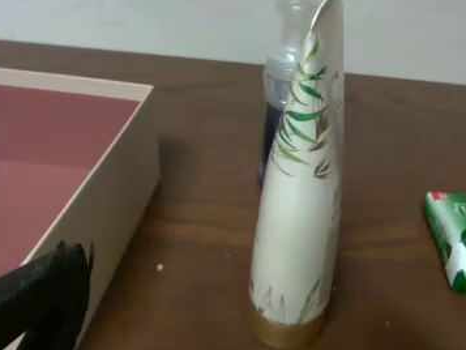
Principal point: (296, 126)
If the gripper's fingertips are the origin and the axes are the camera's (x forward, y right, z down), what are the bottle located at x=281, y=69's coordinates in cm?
22.7, -1.1, -7.8
